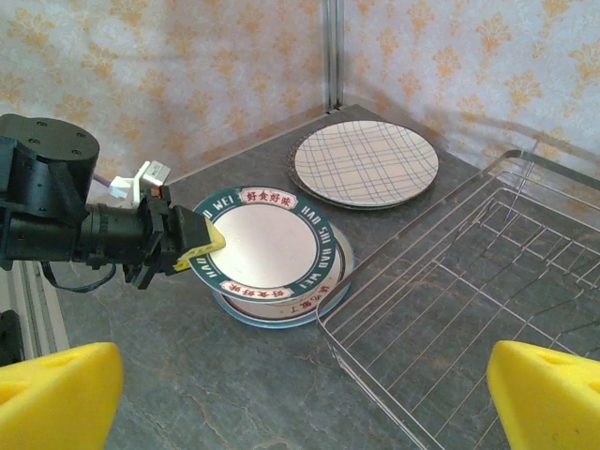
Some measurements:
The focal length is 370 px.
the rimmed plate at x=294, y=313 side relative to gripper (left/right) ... left
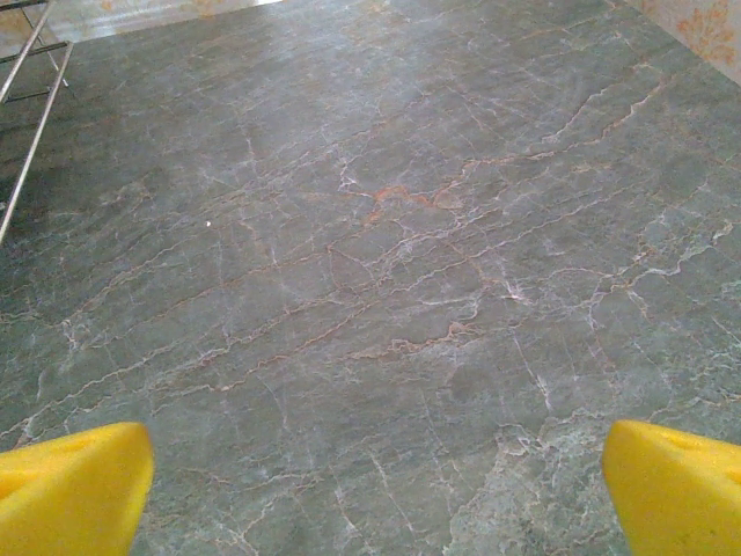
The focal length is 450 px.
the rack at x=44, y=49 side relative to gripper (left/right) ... left
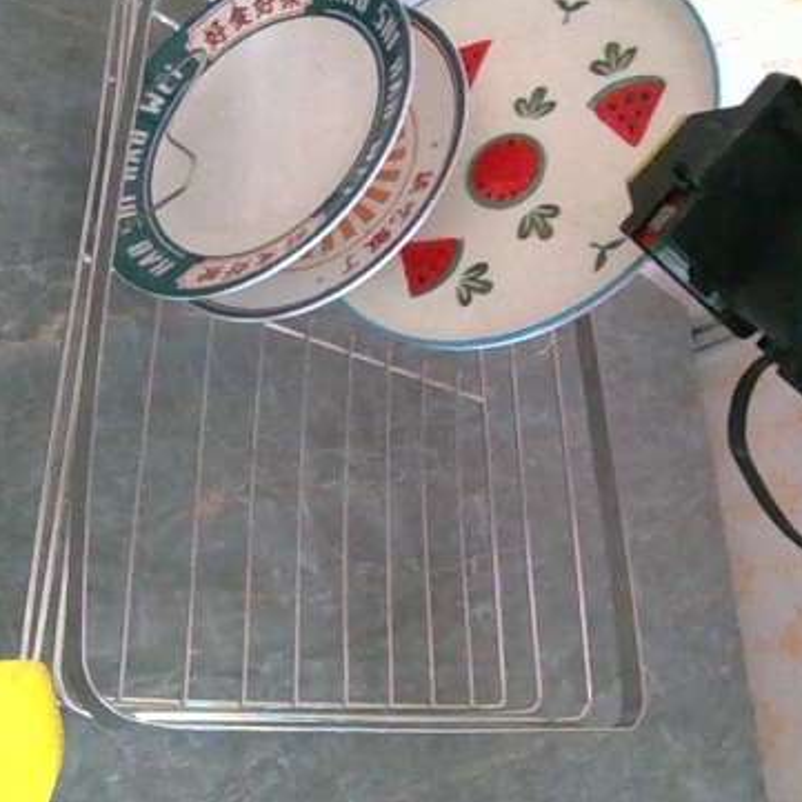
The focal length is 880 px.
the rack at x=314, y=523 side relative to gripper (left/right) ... left
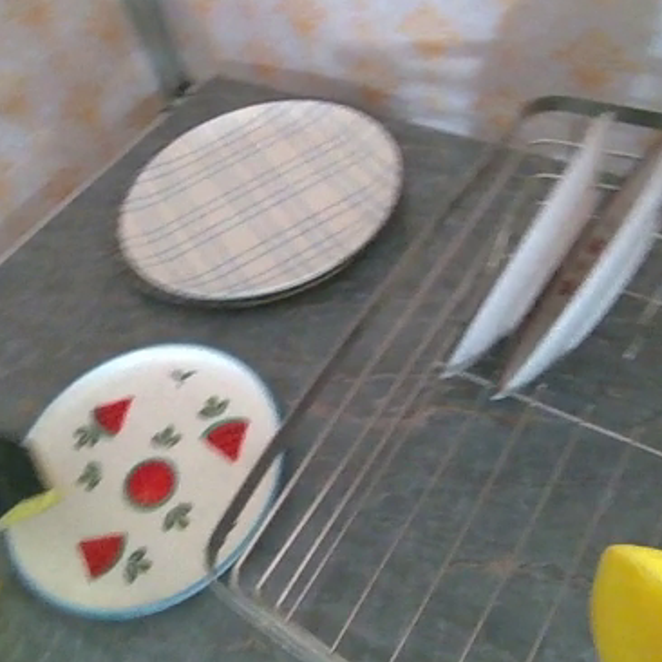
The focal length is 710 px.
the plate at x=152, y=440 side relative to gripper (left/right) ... left
